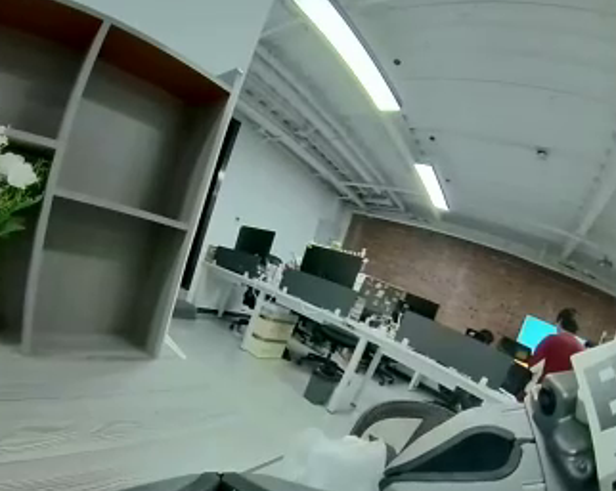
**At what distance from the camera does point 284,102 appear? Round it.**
3.5 meters

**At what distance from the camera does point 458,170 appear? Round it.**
3.8 meters

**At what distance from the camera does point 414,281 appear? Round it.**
5.0 meters

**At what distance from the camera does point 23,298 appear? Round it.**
0.4 meters

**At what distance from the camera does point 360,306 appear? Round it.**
2.4 meters

